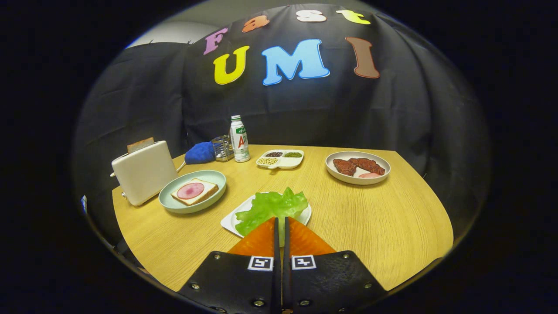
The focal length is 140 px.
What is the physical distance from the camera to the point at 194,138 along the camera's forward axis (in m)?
1.04

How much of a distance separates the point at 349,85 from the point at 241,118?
2.098ft

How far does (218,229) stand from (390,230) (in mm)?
318

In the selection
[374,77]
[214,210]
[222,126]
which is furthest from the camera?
[222,126]

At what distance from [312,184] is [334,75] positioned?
1.912ft

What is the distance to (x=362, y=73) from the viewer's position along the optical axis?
1.528ft

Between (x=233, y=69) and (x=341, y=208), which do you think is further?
(x=233, y=69)

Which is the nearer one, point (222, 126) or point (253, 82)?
point (253, 82)

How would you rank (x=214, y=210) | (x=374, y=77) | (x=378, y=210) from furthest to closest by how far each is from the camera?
1. (x=374, y=77)
2. (x=214, y=210)
3. (x=378, y=210)

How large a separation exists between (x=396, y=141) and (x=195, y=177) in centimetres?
88.0

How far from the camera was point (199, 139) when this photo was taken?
1.03 m

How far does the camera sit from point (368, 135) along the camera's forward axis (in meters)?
0.60

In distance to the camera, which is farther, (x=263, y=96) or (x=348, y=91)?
(x=263, y=96)

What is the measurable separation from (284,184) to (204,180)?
24.7cm

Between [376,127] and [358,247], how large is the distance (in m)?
0.63

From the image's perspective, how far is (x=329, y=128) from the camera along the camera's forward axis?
65.9 centimetres

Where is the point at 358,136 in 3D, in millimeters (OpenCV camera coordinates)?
(364, -148, 623)

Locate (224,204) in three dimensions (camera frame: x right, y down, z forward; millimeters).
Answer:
(-140, 113, 304)

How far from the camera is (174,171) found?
37.5cm

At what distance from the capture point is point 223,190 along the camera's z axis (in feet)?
1.05

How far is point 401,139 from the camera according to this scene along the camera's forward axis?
53.1cm

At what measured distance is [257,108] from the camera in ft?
2.43

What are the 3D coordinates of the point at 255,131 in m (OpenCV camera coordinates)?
(-0.165, -0.208, 0.806)
